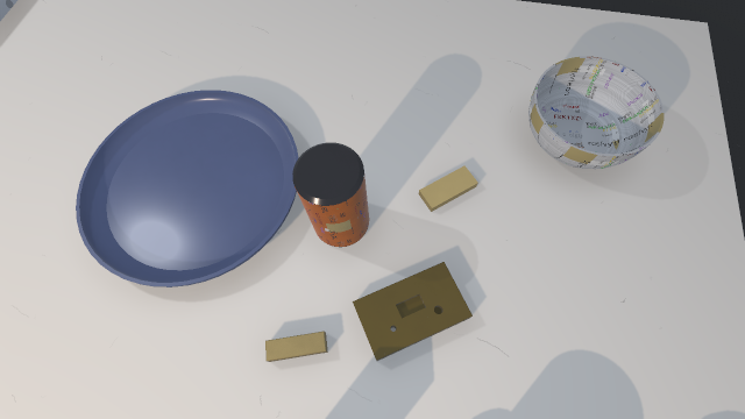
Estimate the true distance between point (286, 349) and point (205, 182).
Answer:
233 millimetres
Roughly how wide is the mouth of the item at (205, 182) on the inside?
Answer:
256 millimetres
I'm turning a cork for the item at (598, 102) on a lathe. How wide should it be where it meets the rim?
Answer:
135 millimetres
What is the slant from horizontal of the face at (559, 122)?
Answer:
0°
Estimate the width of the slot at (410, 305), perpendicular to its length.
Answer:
15 millimetres
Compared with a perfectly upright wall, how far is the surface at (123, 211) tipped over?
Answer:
90°
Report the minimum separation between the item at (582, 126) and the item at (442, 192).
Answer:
85 millimetres
